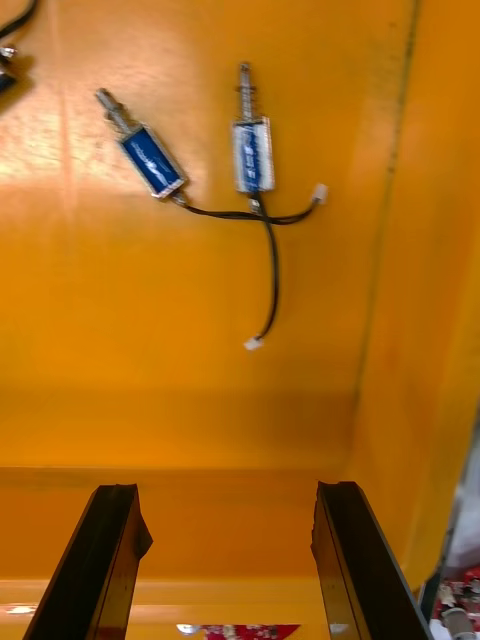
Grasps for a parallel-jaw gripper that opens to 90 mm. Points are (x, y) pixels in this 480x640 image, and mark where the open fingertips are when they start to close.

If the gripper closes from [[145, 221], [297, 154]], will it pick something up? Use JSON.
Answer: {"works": true}

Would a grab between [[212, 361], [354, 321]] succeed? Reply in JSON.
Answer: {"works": false, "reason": "slips"}

